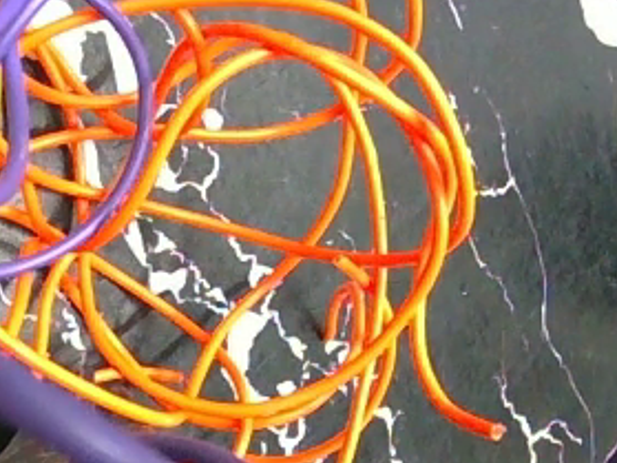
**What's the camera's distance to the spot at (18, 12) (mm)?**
The spot at (18, 12) lies at roughly 109 mm from the camera.

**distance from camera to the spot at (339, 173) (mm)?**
The distance from the camera to the spot at (339, 173) is 174 mm.

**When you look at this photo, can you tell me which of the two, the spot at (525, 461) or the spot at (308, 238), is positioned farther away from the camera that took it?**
In this photo, of the spot at (525, 461) and the spot at (308, 238), the more distant one is the spot at (525, 461).

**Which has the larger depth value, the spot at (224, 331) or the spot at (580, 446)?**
Of the spot at (224, 331) and the spot at (580, 446), the one sitting further away is the spot at (580, 446).

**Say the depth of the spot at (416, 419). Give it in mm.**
The spot at (416, 419) lies at roughly 213 mm from the camera.

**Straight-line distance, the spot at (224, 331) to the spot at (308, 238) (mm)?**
Taking depth into account, the spot at (224, 331) and the spot at (308, 238) are 27 mm apart.

